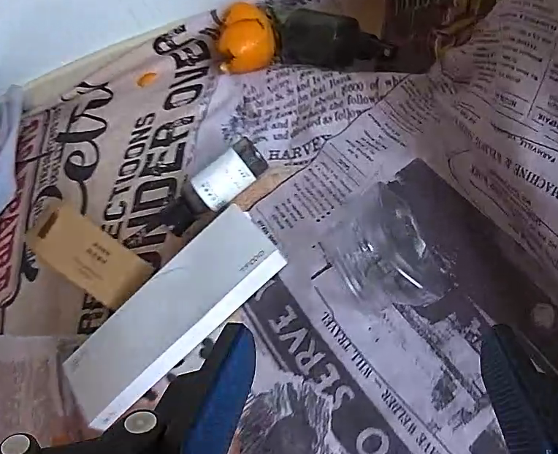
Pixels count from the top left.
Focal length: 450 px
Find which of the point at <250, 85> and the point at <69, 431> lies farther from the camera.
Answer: The point at <250, 85>.
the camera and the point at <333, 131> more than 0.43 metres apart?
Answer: No.
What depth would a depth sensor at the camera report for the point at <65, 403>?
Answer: 0.258 metres.
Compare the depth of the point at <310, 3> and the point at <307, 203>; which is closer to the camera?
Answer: The point at <307, 203>.
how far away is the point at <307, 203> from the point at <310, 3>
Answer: 0.181 metres.
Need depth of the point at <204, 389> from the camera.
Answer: 0.091 metres.
